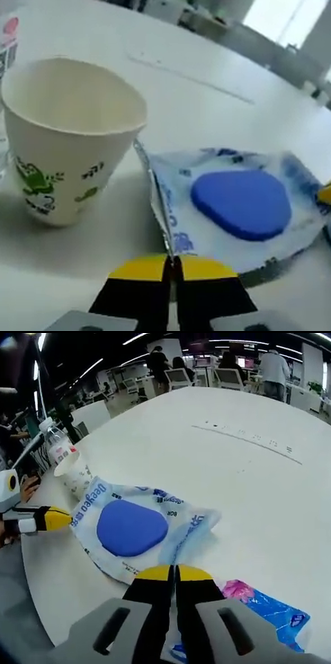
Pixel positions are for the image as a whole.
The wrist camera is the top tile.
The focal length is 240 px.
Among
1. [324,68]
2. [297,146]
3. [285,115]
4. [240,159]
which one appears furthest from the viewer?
[324,68]

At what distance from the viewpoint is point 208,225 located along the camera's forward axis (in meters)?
0.170

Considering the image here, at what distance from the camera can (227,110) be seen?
0.386 metres

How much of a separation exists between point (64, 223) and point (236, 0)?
5.172 metres

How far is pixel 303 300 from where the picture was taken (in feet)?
0.532

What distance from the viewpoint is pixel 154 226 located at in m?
0.166

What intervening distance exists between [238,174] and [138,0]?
290.3 centimetres

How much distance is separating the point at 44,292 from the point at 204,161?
171 millimetres

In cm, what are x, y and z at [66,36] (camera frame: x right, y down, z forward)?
(-17.8, -22.7, 35.3)

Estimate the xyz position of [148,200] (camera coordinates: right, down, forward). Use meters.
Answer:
(-0.012, 0.027, 0.181)

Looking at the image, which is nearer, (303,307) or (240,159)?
(303,307)

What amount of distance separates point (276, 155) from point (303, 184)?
52mm

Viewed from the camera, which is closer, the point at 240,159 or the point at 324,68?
the point at 240,159

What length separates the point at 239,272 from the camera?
0.153 m

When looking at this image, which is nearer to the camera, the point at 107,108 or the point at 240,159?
the point at 107,108

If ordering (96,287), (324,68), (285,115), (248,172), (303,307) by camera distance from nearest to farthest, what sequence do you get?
(96,287), (303,307), (248,172), (285,115), (324,68)

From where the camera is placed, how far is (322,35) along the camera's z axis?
7.229 ft

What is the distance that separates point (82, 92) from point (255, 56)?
230.3cm

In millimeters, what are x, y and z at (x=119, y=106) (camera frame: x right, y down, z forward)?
(-25, -32, 126)

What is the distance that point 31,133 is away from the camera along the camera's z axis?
0.258ft

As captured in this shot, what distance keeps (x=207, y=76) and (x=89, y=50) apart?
0.837 ft

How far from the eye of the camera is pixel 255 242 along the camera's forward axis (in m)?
0.175

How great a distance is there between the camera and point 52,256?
12.0 centimetres
